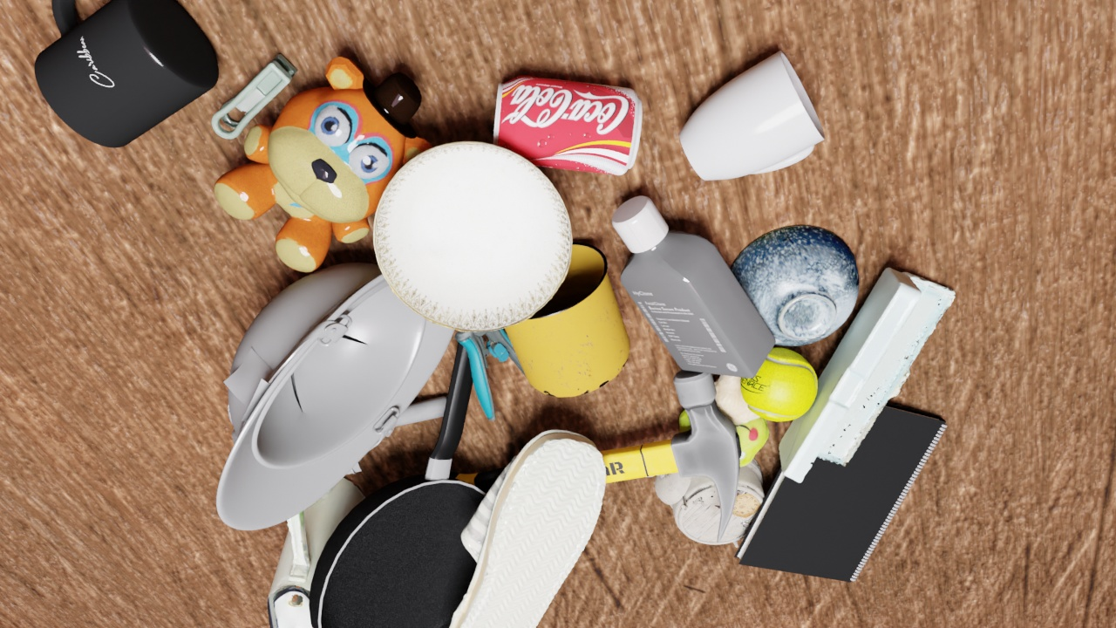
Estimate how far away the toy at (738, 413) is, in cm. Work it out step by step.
Edges: (714, 382), (768, 439)
True size ≈ 7.6 cm
Size in the image = √((768 − 714)² + (439 − 382)²) = 79 px
Focal length ≈ 800 px
Distance = focal length × true size / size in the image = 800 × 7.6 / 79 = 77.0 cm
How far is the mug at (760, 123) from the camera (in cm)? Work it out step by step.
Edges: (690, 164), (807, 94)
True size ≈ 10.4 cm
Size in the image = √((807 − 690)² + (164 − 94)²) = 136 px
Distance = focal length × true size / size in the image = 800 × 10.4 / 136 = 61.2 cm
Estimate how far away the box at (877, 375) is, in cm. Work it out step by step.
Edges: (922, 277), (798, 483)
True size ≈ 21.3 cm
Size in the image = √((922 − 798)² + (483 − 277)²) = 240 px
Distance = focal length × true size / size in the image = 800 × 21.3 / 240 = 71.0 cm
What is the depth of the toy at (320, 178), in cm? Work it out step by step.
Edges: (418, 88), (275, 248)
True size ≈ 16.1 cm
Size in the image = √((418 − 275)² + (248 − 88)²) = 215 px
Distance = focal length × true size / size in the image = 800 × 16.1 / 215 = 59.9 cm
